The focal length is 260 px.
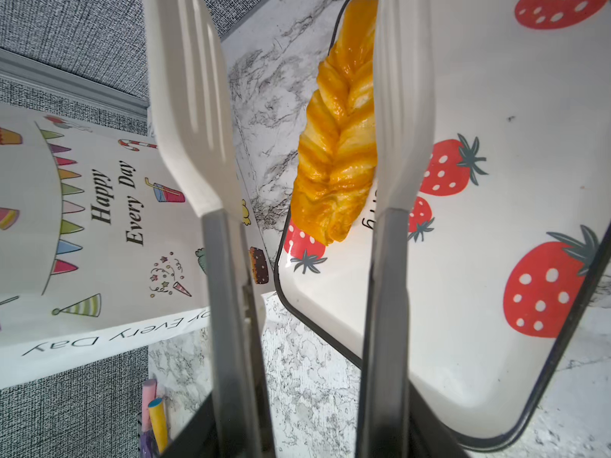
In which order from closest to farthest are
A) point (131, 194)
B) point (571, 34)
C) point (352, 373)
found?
point (571, 34), point (131, 194), point (352, 373)

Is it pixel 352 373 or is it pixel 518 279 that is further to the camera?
pixel 352 373

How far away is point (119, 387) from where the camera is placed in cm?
65.1

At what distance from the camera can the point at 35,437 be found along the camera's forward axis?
547 millimetres

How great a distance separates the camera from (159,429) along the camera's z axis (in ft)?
1.78

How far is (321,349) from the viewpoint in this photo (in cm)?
30.9

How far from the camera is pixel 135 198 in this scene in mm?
256

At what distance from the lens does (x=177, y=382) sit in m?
0.54

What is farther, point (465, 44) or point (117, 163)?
point (117, 163)

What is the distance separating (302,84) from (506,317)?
0.32m

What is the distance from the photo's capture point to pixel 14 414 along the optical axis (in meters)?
0.53

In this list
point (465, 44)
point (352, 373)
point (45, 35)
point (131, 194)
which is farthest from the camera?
point (45, 35)

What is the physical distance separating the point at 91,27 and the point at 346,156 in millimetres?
551

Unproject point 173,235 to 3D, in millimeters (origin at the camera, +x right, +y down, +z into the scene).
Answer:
(-135, 6, 271)

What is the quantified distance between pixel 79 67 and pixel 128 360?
2.125 ft

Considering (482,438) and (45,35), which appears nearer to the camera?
(482,438)

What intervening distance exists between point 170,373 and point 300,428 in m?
0.37

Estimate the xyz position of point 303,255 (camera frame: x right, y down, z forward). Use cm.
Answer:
(-0.2, 3.0, 32.2)

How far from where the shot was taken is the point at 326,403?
0.996ft

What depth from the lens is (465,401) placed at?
0.686ft

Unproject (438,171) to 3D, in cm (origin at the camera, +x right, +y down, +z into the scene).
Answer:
(12.0, -4.9, 22.3)

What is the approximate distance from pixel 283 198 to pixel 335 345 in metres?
0.18

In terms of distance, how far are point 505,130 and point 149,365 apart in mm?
778
